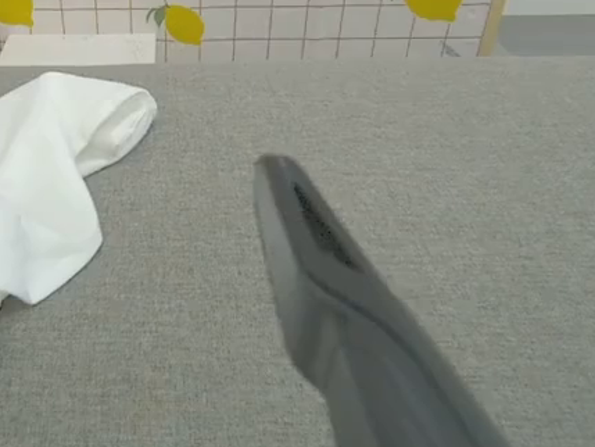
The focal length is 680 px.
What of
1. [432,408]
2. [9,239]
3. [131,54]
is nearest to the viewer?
[432,408]

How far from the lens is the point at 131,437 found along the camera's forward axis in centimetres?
23.6

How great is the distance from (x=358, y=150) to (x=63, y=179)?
15.6cm

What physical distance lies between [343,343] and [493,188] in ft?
0.952

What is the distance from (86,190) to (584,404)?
7.94 inches

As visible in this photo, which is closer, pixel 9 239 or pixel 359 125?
pixel 9 239

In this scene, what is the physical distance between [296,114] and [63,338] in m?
0.199

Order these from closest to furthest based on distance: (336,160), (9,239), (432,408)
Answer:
(432,408), (9,239), (336,160)

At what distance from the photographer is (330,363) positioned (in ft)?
0.280

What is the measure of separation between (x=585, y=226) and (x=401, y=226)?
0.080m

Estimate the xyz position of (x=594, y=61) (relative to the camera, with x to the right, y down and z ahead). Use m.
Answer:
(0.187, -0.107, 0.494)

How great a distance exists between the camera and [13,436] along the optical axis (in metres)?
0.228

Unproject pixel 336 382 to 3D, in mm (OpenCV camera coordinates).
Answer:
(4, 18, 84)

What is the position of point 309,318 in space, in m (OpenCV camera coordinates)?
(0.001, 0.011, 0.090)

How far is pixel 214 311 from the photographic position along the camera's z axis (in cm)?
27.7

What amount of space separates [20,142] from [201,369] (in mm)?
137

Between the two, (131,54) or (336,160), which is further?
(131,54)

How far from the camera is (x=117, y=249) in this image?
29.6 cm

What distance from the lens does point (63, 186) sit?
0.295 metres

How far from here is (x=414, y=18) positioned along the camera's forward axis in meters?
0.991

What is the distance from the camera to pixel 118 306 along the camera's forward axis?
10.75 inches

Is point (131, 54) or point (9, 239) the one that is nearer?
point (9, 239)

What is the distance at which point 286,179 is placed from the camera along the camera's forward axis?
104mm
